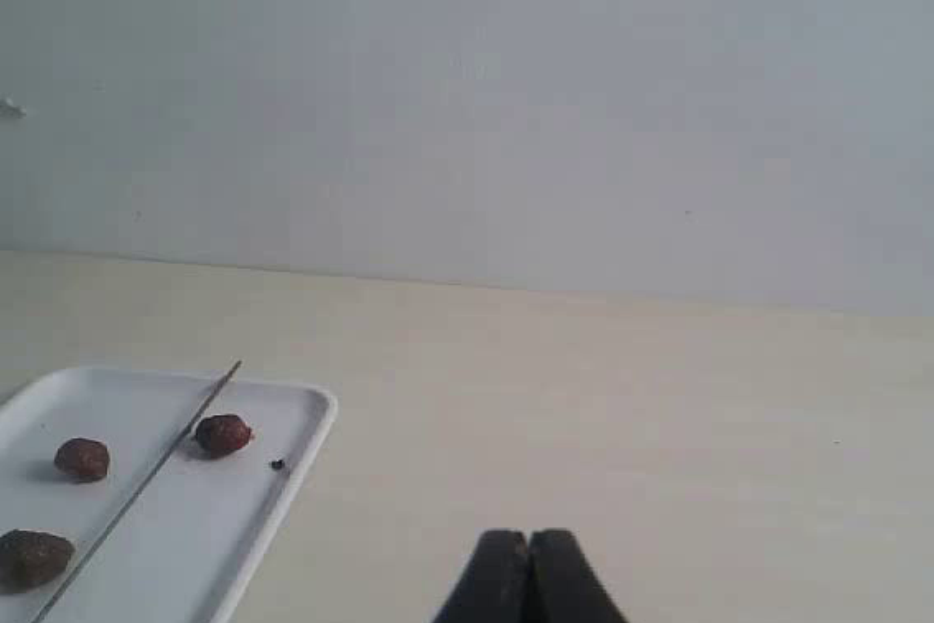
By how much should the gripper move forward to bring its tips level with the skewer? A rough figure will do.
Approximately 28cm.
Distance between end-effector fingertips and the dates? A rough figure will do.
Approximately 34cm.
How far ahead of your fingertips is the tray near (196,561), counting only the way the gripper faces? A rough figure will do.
Approximately 24cm.
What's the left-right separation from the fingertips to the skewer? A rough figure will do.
21cm left.
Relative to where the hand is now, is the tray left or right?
Left.
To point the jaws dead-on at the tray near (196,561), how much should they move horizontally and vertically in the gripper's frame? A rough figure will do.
16cm left, then 16cm down.
